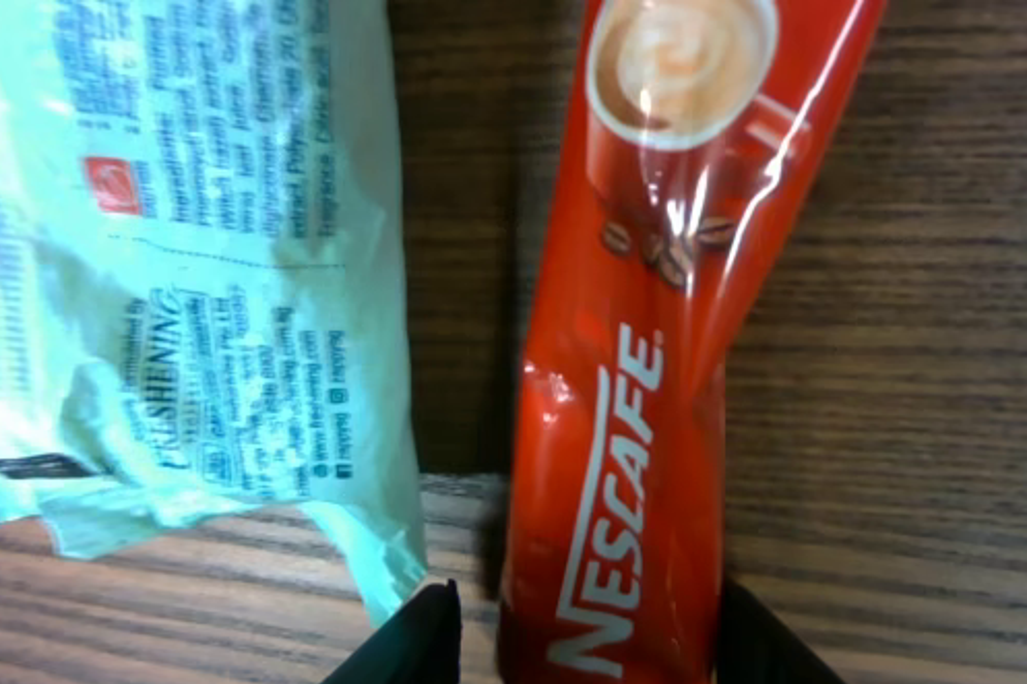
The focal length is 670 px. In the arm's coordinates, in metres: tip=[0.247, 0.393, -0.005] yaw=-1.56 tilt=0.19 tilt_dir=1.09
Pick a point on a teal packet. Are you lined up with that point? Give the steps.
Teal packet: pixel (172, 350)
Where the gripper would land: (585, 616)
Gap right in the image ~ -0.040 m
Gap up in the image ~ 0.043 m
Image right, in the arm's axes = (cos(yaw), sin(yaw)) = (cos(-1.56), sin(-1.56)) = (0.011, -1.000)
Image up, in the arm's axes = (-sin(yaw), cos(yaw)) = (1.000, 0.011)
Move = gap right * image right + gap up * image up = -0.040 * (0.011, -1.000) + 0.043 * (1.000, 0.011) = (0.043, 0.040) m
New position = tip + move = (0.247, 0.393) + (0.043, 0.040) = (0.290, 0.433) m
Distance to move = sqrt(0.043**2 + 0.040**2) = 0.059 m
Lined up (within 0.02 m)? 0.059 >= 0.02, so no
